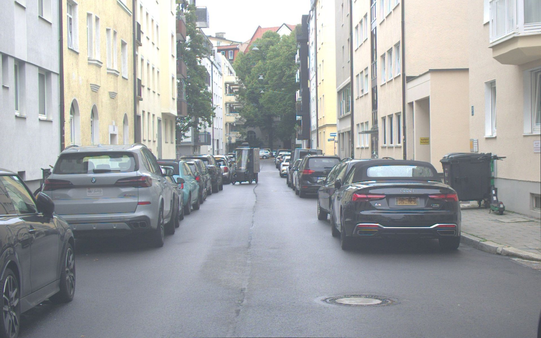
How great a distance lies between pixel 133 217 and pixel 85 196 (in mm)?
865

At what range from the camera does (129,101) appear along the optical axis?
137 feet

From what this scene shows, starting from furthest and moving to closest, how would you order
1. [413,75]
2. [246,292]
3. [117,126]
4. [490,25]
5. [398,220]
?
[117,126], [413,75], [490,25], [398,220], [246,292]

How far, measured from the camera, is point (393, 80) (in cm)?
4369

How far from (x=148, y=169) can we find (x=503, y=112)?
1125 cm

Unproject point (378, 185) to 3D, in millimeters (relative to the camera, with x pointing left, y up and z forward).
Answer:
(-1646, -300, 14496)

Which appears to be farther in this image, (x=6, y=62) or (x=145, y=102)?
(x=145, y=102)

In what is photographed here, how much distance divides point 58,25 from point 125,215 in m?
13.8

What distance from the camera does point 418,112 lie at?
35.9 m

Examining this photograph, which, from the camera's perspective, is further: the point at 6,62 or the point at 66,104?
the point at 66,104

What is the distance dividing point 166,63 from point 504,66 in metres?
37.0

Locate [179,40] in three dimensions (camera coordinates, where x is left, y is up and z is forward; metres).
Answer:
(5.66, 7.86, 61.16)

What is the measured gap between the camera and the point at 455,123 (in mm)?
30931

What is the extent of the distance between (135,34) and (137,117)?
3.81 m

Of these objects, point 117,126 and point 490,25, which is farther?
point 117,126

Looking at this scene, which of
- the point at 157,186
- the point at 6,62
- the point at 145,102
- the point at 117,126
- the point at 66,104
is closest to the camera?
the point at 157,186

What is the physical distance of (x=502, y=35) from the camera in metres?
20.1

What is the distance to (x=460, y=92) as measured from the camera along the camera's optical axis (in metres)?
30.9

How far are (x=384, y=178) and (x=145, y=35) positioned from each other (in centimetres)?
3536

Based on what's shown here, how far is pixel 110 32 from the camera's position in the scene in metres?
37.5

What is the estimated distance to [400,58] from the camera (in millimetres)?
41411

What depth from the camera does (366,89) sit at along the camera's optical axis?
55.3m

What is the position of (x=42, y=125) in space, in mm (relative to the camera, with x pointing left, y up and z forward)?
(6029, 1063, 25776)
